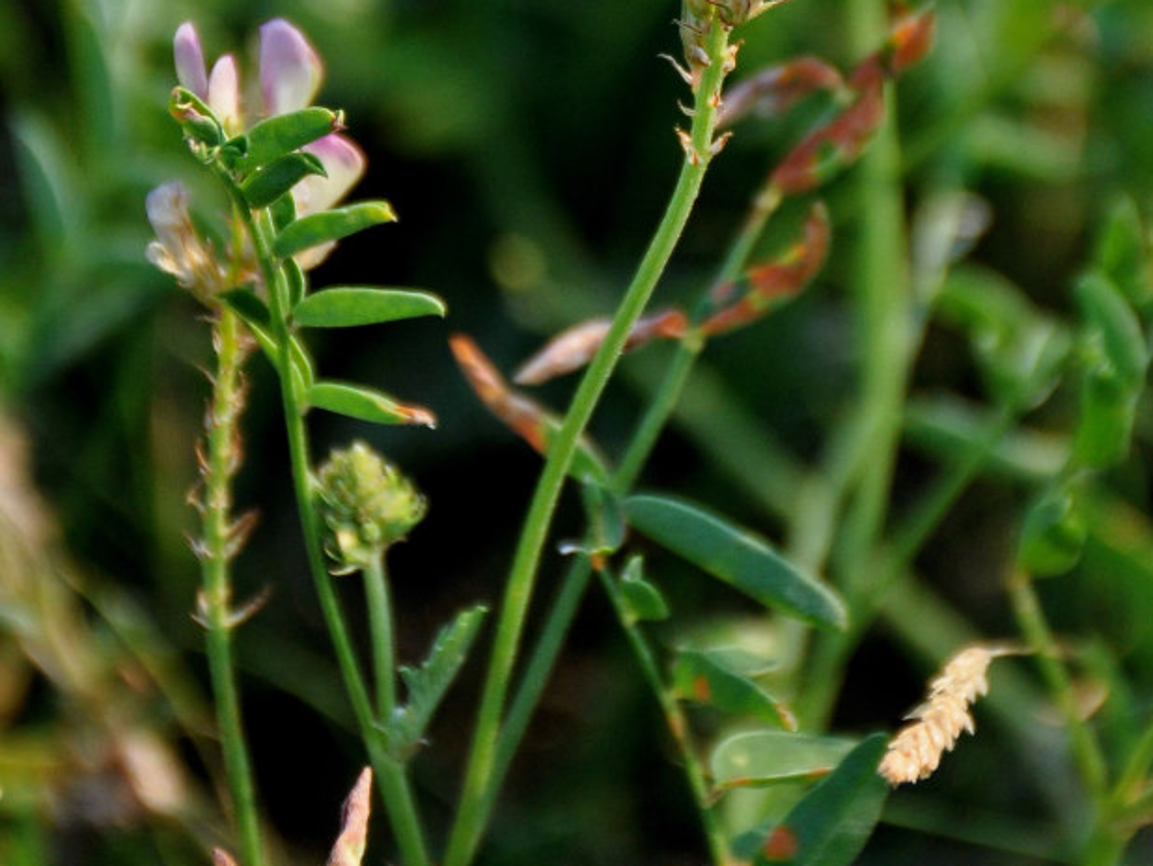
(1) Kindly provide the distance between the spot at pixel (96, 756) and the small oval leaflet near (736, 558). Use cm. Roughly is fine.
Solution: Close to 9 cm.
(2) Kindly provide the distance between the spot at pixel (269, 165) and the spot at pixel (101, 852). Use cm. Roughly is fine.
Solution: Close to 11 cm.
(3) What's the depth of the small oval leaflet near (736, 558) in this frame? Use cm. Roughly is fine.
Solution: 22 cm from the camera.
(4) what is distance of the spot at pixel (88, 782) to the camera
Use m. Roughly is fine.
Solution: Close to 0.29 m.
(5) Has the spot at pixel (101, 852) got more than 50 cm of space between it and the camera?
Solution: no
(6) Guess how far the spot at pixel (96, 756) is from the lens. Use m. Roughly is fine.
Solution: Close to 0.29 m.
